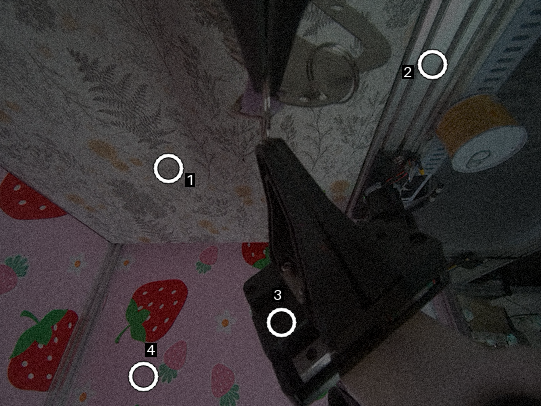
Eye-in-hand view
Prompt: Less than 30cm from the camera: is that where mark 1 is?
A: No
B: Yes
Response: A

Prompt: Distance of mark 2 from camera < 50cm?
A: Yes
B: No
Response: A

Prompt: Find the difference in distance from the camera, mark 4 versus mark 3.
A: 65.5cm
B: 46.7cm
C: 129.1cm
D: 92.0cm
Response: B

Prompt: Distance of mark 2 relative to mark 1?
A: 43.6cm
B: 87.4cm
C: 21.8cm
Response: A

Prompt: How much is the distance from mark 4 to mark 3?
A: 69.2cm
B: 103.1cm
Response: A

